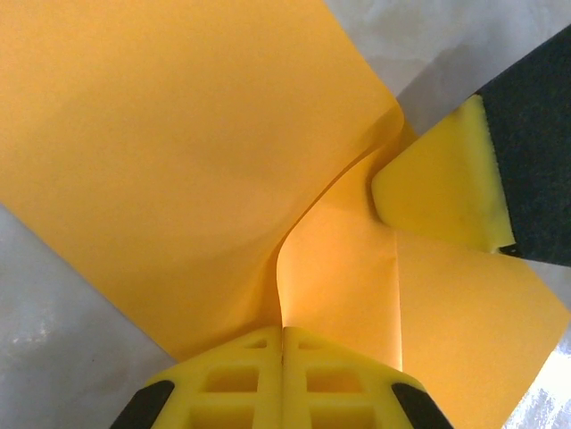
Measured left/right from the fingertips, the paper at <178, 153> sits 2.6 cm left.
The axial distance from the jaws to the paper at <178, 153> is 1.6 cm.
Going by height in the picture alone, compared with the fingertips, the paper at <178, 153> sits higher.
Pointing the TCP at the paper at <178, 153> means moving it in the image up.
